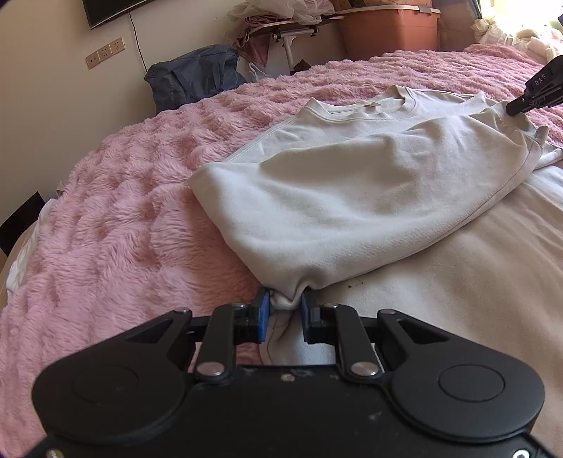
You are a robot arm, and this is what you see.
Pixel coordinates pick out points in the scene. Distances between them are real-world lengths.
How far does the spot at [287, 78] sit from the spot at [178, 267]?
~0.74 meters.
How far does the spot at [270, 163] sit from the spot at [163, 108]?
~1.27 meters.
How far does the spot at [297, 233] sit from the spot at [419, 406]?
~0.15 meters.
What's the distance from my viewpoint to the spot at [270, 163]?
~0.26 meters.
